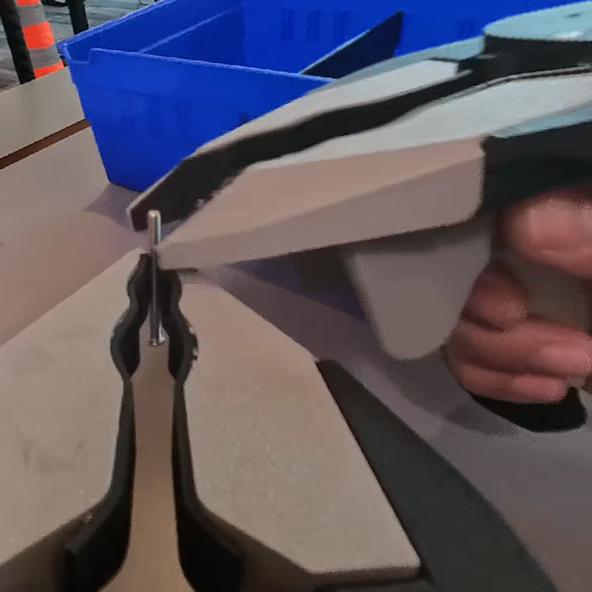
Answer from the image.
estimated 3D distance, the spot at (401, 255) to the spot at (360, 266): 1.0 cm.
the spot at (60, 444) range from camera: 7.3 cm.
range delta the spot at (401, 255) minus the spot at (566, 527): -8.0 cm.
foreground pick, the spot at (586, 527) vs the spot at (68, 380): The spot at (68, 380).
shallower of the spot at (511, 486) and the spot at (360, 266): The spot at (360, 266).
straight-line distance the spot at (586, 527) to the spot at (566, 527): 0.6 cm.
